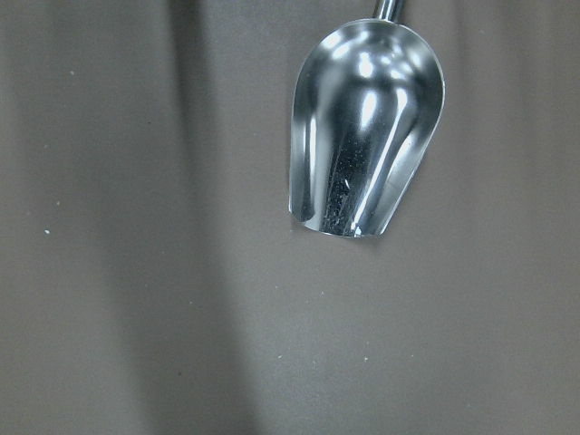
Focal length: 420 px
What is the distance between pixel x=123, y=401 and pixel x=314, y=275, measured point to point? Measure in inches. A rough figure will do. Approximately 7in.
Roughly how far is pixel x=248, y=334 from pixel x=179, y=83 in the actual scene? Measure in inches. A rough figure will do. Approximately 8in.
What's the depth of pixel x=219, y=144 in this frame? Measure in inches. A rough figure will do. Approximately 12in.
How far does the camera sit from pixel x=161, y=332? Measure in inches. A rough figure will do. Approximately 13in.
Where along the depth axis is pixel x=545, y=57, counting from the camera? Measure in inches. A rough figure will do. Approximately 12in.
